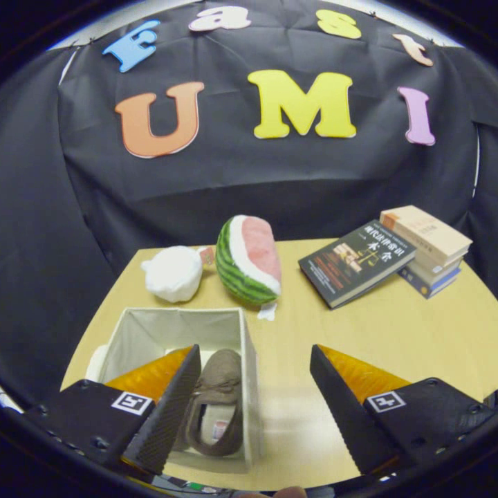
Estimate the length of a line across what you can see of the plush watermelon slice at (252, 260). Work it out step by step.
True size ≈ 13.7 cm
Edge pixels: (216, 260), (279, 260)
Size in the image = 279 - 216 = 63 px
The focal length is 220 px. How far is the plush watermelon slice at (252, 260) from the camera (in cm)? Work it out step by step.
Distance from the camera = focal length × true size / size in the image = 220 × 13.7 / 63 = 47.8 cm
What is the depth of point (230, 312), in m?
0.292
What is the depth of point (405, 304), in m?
0.443
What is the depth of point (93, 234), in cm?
74.7
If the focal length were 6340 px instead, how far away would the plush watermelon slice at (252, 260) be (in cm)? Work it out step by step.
Distance from the camera = focal length × true size / size in the image = 6340 × 13.7 / 63 = 1378.7 cm
